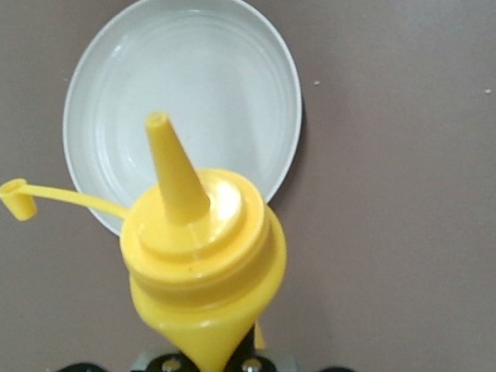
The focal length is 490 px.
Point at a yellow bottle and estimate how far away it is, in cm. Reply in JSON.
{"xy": [203, 245], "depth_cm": 11.6}
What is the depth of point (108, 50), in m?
0.401
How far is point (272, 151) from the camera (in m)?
0.353
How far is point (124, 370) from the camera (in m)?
0.382
